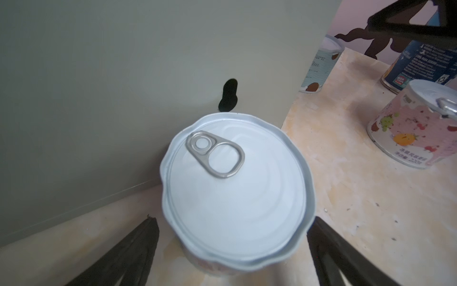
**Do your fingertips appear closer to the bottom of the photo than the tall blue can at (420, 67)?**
Yep

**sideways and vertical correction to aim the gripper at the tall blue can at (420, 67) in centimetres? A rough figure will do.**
Right by 32 centimeters, up by 6 centimeters

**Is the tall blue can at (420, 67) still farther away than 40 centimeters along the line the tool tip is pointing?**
Nope

